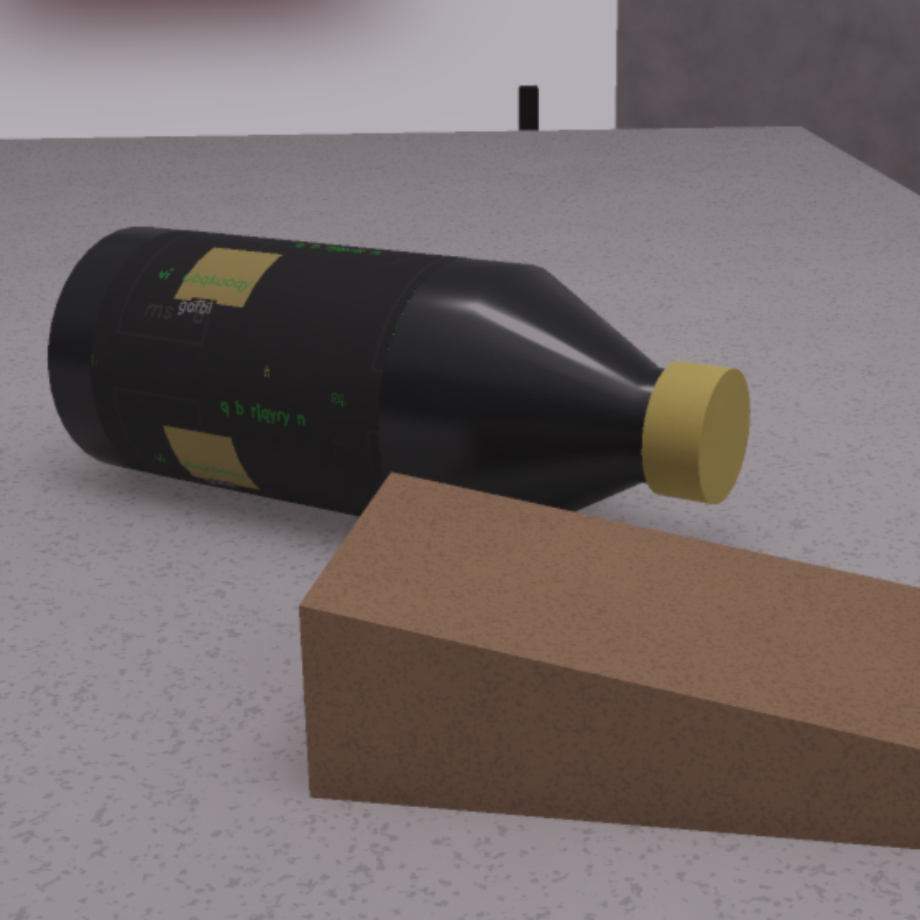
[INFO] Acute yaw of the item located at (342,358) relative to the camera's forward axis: 59°
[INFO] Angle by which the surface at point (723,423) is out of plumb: 0°
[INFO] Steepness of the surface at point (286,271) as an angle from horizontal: 26°
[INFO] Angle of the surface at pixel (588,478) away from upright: 28°
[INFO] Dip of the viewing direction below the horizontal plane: 19°
